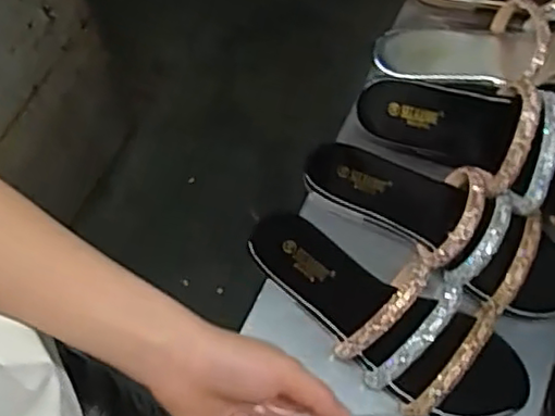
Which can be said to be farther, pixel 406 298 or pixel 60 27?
pixel 60 27

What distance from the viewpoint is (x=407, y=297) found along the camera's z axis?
500mm

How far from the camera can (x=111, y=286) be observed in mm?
398

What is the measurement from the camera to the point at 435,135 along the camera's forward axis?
60.2 cm

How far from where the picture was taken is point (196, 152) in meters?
1.507

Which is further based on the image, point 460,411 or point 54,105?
point 54,105

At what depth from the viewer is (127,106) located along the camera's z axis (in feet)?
5.021

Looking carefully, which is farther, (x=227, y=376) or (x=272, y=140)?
(x=272, y=140)

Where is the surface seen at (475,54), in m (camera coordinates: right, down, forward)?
(0.191, -0.148, 0.653)

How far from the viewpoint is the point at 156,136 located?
4.981 ft

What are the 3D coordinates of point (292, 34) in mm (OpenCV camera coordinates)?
(34, -404, 1589)

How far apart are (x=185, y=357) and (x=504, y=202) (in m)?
0.294

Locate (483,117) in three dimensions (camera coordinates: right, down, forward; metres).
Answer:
(0.175, -0.077, 0.575)

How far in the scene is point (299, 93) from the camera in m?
1.538

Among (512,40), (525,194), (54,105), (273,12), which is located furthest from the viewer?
(273,12)

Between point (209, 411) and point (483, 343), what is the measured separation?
224 mm

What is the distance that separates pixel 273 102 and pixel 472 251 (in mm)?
1038

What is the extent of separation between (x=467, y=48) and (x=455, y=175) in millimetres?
145

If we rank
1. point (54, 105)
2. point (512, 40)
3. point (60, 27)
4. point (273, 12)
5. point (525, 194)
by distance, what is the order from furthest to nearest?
point (273, 12) → point (54, 105) → point (60, 27) → point (512, 40) → point (525, 194)

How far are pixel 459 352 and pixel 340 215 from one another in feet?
0.533

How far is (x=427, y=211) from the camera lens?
0.588 metres

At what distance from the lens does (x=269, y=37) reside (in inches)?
62.77

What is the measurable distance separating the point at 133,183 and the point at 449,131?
100.1 centimetres
